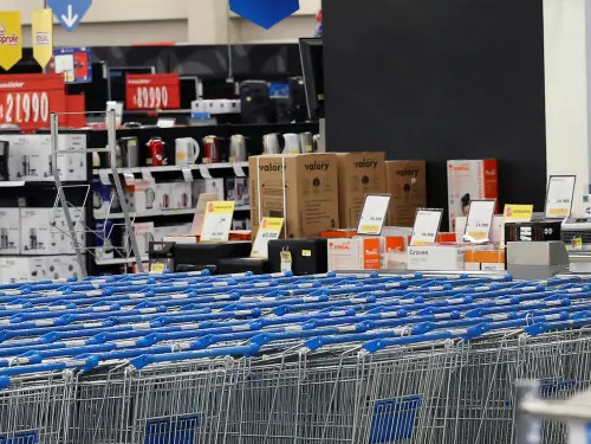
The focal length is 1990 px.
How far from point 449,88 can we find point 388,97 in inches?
20.8

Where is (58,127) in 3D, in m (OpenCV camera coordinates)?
(-1.90, -0.76, 16.08)

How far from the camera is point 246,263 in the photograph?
13.0 meters

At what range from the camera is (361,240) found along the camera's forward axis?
42.0 feet

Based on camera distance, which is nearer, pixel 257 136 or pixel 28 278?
pixel 28 278

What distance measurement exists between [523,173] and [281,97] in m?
11.2

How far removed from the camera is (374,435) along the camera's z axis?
21.3 feet

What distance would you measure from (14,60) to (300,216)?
38.6 feet

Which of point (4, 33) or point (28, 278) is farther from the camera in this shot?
point (4, 33)

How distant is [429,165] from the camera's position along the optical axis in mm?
14193

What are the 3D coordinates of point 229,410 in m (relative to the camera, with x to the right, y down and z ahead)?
(-0.21, 0.61, 6.43)

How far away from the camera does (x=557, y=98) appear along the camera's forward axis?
43.5 ft

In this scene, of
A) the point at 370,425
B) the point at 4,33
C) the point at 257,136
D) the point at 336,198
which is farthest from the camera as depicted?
the point at 4,33

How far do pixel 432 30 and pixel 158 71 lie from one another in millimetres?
15531

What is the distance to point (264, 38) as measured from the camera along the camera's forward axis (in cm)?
3402

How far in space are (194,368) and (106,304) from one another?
7.00ft

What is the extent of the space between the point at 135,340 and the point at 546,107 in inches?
281

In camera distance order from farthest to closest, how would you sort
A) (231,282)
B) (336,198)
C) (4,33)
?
(4,33) → (336,198) → (231,282)

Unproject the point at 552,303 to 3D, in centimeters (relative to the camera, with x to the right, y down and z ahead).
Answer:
(101, 32, 774)

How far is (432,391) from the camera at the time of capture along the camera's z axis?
6.67 metres

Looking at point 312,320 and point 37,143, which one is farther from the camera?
point 37,143

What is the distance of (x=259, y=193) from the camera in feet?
44.1

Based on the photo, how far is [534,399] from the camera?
335 centimetres
